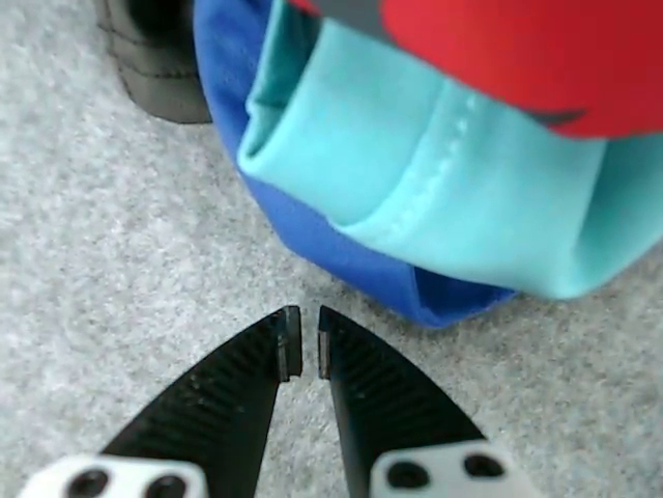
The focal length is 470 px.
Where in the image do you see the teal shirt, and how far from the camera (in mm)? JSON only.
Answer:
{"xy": [445, 187], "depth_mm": 61}

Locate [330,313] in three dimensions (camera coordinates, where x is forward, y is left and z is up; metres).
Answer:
(0.126, -0.003, -0.019)

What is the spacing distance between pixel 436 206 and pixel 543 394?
3.90 inches

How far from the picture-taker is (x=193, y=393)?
0.094 meters

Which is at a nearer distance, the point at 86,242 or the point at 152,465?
the point at 152,465

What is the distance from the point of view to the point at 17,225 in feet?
0.423

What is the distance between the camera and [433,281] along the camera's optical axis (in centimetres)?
11.7

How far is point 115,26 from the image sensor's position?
4.03 inches

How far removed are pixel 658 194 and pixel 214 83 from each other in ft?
0.274

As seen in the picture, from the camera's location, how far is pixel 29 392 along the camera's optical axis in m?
0.139

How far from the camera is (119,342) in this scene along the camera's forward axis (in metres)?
0.135

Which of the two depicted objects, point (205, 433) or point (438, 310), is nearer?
point (205, 433)

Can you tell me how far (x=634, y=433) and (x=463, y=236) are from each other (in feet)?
0.377

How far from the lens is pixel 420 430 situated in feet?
0.279

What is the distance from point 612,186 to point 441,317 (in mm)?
55

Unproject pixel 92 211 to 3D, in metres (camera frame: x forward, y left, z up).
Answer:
(0.127, 0.061, 0.009)

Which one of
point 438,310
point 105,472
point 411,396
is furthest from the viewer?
point 438,310

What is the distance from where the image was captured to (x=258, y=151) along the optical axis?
0.217ft
